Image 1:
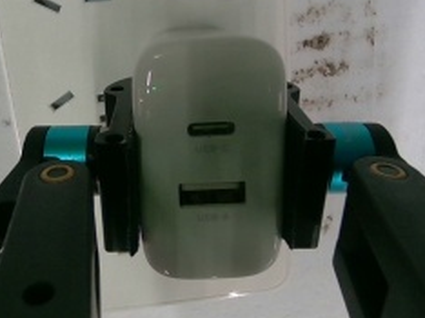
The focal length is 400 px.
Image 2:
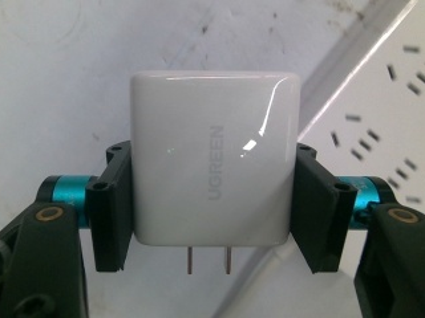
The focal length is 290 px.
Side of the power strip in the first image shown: left.
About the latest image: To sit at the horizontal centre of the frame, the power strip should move left.
